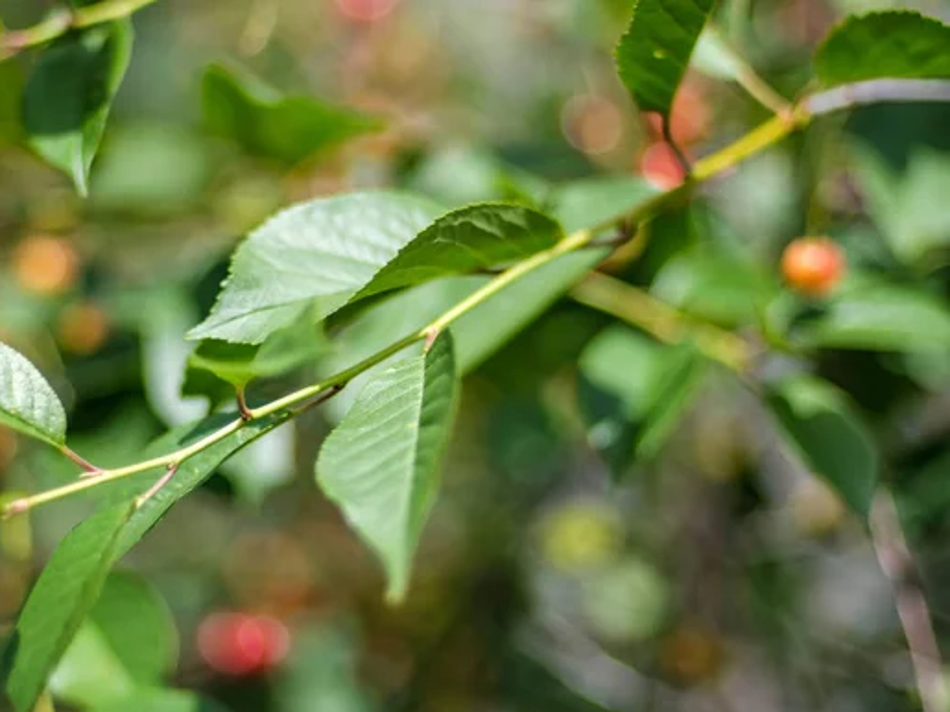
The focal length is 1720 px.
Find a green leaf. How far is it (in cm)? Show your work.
Pixel: (475, 323)
Opposite edges: (338, 345), (607, 253)
Size in the image = √((607 − 338)² + (345 − 253)²) = 284 px
True size ≈ 5.2 cm
Depth = focal length × true size / size in the image = 1720 × 5.2 / 284 = 31.5 cm
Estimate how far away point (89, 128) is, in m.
0.290
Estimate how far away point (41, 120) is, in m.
0.297
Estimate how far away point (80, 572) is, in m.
0.237
